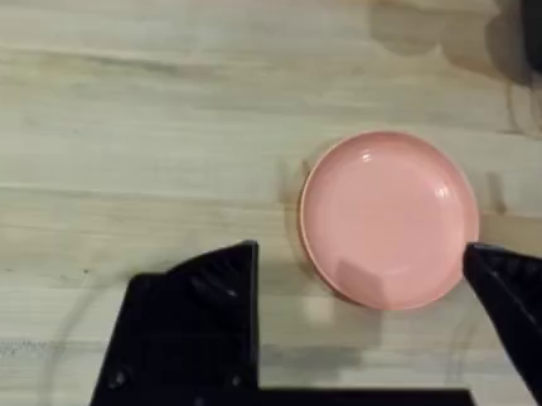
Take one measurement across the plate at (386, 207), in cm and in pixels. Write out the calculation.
Actual size ~ 17.5 cm
Opposite edges: (354, 301), (419, 139)
Size in pixels = sqrt((419 - 354)**2 + (301 - 139)**2) = 175 px
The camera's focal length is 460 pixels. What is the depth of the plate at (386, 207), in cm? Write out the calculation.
Distance from the camera = focal length * actual size / size in pixels = 460 * 17.5 / 175 = 46.0 cm
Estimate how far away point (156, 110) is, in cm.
45.4
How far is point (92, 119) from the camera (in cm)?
44.6
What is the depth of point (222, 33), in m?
0.476
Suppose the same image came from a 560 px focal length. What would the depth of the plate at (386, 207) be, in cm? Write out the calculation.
Distance from the camera = focal length * actual size / size in pixels = 560 * 17.5 / 175 = 56.0 cm
